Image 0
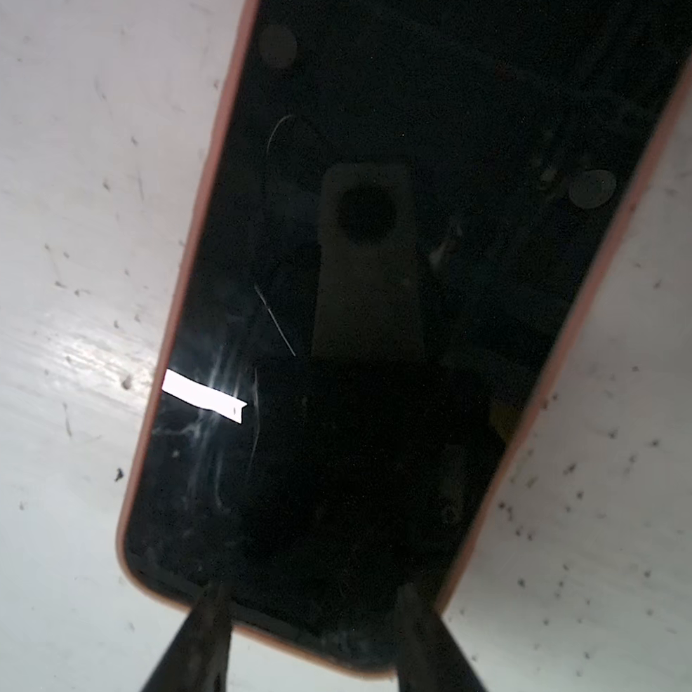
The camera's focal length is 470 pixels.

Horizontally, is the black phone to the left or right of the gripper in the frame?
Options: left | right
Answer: right
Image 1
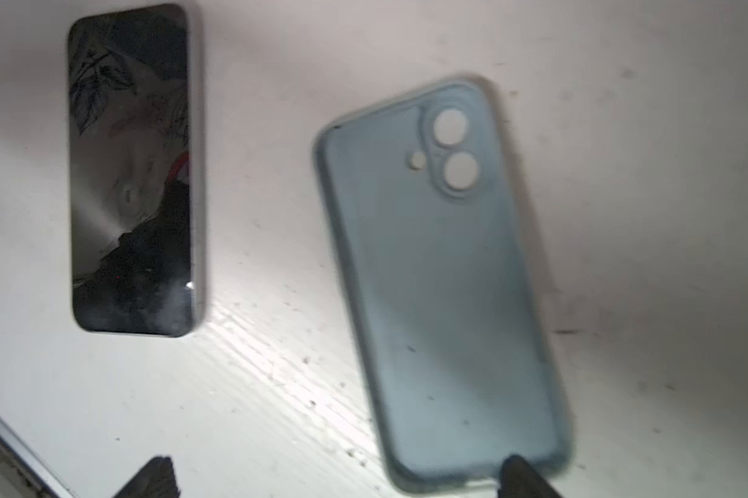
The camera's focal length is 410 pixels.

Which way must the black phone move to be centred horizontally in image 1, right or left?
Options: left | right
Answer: right
